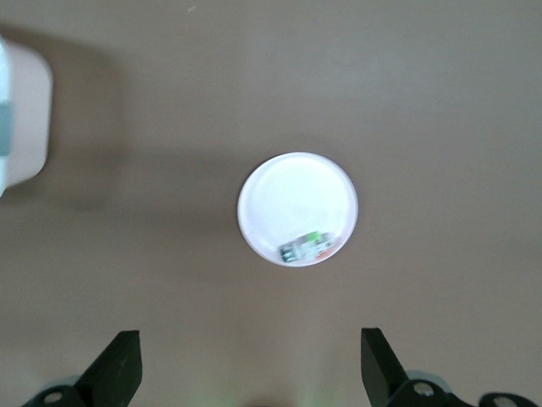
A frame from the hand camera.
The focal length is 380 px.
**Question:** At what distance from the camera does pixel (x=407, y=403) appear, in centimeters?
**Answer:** 9.9 cm.

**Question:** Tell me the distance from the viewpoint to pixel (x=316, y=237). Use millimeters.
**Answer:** 601 mm.

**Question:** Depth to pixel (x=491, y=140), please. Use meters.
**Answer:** 0.571 m.

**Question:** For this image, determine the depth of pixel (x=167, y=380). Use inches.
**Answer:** 27.1 in.

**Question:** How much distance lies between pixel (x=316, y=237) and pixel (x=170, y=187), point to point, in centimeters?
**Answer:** 24.7 cm.

